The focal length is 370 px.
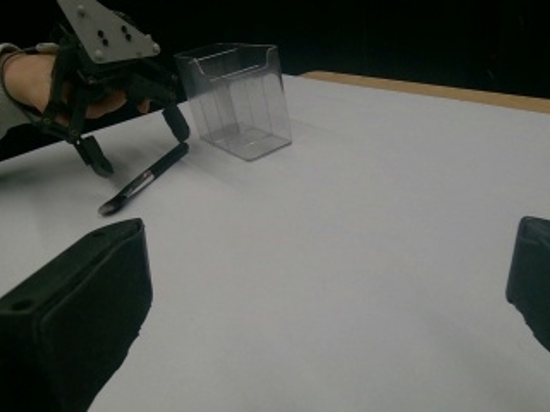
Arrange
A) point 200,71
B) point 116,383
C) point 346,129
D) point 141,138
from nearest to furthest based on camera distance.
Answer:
point 116,383
point 200,71
point 346,129
point 141,138

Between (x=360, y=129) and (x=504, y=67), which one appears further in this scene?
(x=504, y=67)

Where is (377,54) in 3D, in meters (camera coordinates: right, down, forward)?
(0.376, -0.557, 1.348)

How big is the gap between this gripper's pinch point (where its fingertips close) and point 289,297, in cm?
11.5

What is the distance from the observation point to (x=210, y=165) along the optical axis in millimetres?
395

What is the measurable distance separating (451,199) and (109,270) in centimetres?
25.5

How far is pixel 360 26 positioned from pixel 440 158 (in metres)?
1.112

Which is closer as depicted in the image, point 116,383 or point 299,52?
point 116,383

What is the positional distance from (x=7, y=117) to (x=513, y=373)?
477 mm

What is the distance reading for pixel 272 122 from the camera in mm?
386

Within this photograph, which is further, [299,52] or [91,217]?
[299,52]

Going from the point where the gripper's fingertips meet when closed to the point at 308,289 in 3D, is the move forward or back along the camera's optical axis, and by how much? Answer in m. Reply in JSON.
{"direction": "forward", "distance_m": 0.107}

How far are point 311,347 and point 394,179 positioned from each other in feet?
0.573

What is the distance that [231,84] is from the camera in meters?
0.352

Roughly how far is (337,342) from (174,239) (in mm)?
156

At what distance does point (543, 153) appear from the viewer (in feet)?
0.982

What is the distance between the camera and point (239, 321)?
0.207m

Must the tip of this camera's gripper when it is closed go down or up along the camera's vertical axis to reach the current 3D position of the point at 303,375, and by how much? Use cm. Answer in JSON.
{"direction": "down", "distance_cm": 7.2}

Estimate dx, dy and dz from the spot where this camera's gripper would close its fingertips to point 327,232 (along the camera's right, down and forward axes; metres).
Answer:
(0.023, 0.012, 0.151)

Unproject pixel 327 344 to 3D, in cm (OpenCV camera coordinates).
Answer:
(2.6, 6.9, 18.4)

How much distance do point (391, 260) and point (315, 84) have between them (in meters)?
0.430

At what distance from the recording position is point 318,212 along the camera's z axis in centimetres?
28.7

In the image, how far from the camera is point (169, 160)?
1.346 feet

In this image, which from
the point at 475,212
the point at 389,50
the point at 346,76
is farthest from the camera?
the point at 389,50

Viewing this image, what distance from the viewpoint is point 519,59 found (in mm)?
1400

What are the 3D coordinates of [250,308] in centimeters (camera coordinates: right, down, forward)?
(-1.4, 5.9, 21.5)

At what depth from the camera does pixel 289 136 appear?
0.401m
